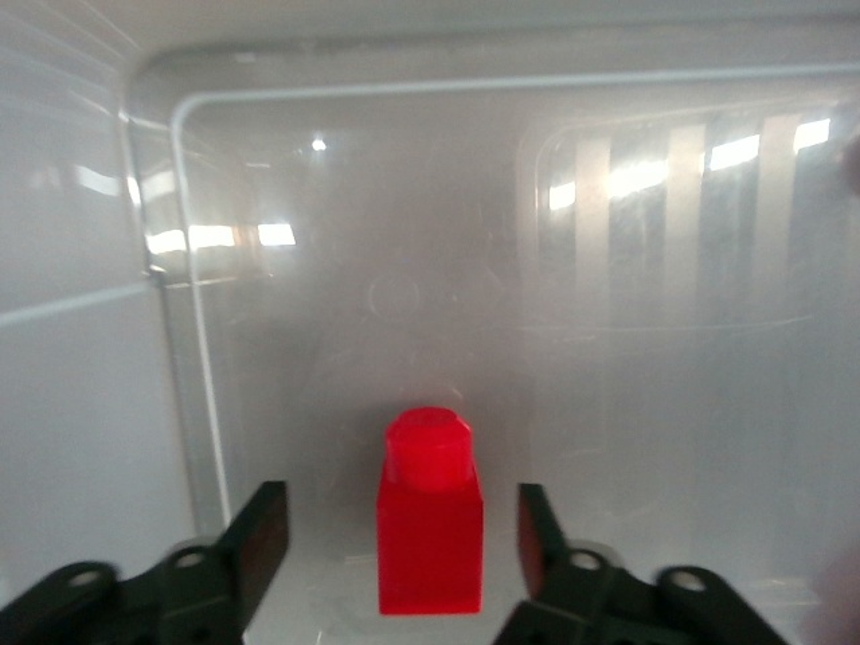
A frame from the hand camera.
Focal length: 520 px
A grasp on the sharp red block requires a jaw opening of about 31 mm.
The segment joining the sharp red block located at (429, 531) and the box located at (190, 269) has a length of 114 mm.
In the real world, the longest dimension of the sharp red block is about 61 mm.
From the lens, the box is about 173 mm away.
